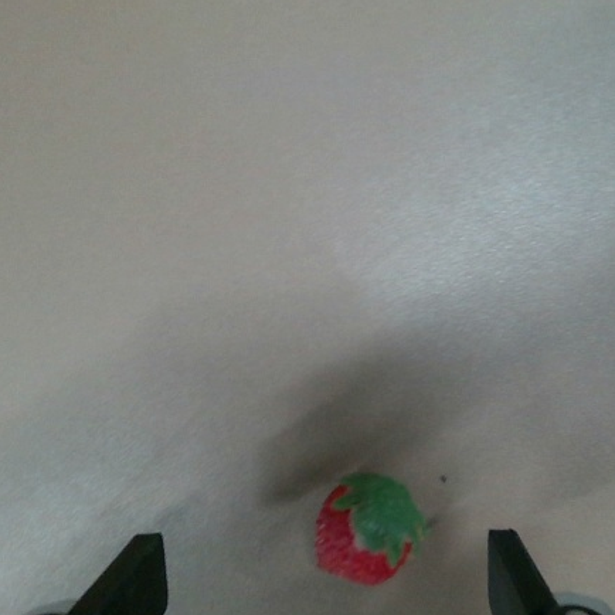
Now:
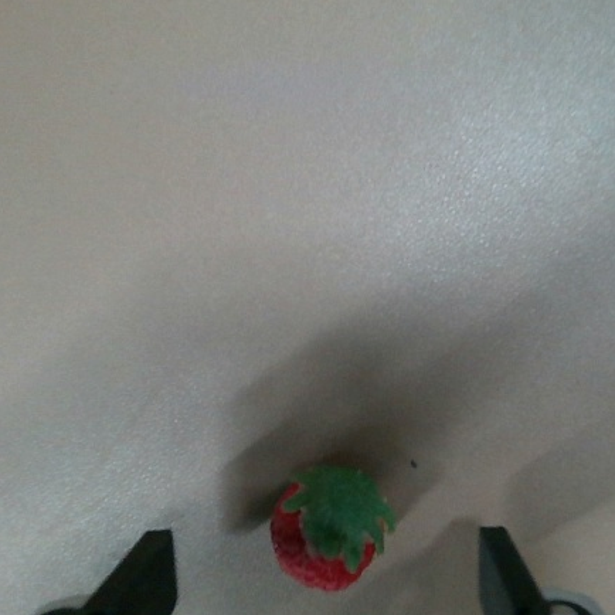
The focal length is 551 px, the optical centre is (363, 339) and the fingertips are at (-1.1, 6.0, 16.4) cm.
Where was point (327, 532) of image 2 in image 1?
[373, 529]
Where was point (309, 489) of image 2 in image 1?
[357, 492]
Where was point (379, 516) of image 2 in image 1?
[415, 520]
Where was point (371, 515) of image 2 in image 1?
[410, 518]
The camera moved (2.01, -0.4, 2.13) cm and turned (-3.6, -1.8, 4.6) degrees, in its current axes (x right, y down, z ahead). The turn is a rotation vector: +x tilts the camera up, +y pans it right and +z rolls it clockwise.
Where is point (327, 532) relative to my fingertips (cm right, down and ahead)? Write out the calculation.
In image 1: (373, 529)
Lens distortion: small
Corrected for the turn = (373, 529) rotated by (3.6, 1.8, -4.6) degrees = (404, 489)
Disparity in x = 404 - 327 = 77 px
Pixels from centre = 404 - 363 = 41 px
Depth = (focal length × move right - pixels from centre × move ahead) / disparity = (551 × 2.01 - 41 × 2.13) / 77 = (1107.51 - 87.33) / 77 = 1020.18 / 77 = 13.2 cm
Right of the camera = (x - centre x) × depth / focal length = (327 - 363) × 13.2 / 551 = -0.9 cm
Down from the camera = (y - centre y) × depth / focal length = (532 - 339) × 13.2 / 551 = 4.6 cm
Offset = (right, down, depth) - fingertips = (-0.9, 4.6, 13.2) - (-1.1, 6.0, 16.4) = (0.2, -1.4, -3.2) cm
Between the fingers? maybe
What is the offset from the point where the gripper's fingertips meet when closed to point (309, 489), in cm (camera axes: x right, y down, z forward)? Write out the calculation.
In image 1: (357, 492)
Lens distortion: small
Corrected for the turn = (357, 492) rotated by (3.6, 1.8, -4.6) degrees = (385, 455)
Disparity in x = 385 - 309 = 76 px
Pixels from centre = 385 - 363 = 22 px
Depth = (focal length × move right - pixels from centre × move ahead) / disparity = (551 × 2.01 - 22 × 2.13) / 76 = (1107.51 - 46.86) / 76 = 1060.65 / 76 = 14.0 cm
Right of the camera = (x - centre x) × depth / focal length = (309 - 363) × 14.0 / 551 = -1.4 cm
Down from the camera = (y - centre y) × depth / focal length = (489 - 339) × 14.0 / 551 = 3.8 cm
Offset = (right, down, depth) - fingertips = (-1.4, 3.8, 14.0) - (-1.1, 6.0, 16.4) = (-0.3, -2.2, -2.4) cm
Between the fingers? no
